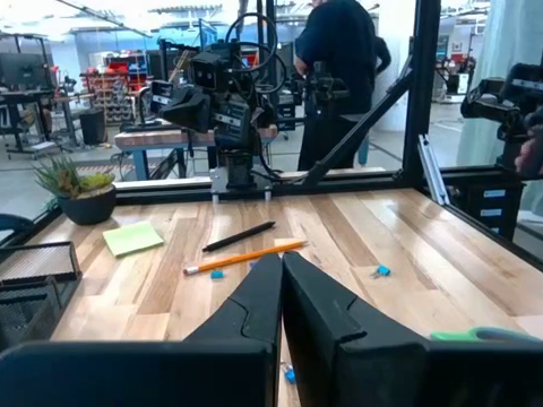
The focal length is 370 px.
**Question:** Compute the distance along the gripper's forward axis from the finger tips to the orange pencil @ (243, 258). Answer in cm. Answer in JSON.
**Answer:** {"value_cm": 35.1}

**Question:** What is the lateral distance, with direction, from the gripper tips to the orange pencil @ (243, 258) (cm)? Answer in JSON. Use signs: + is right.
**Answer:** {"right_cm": -2.3}

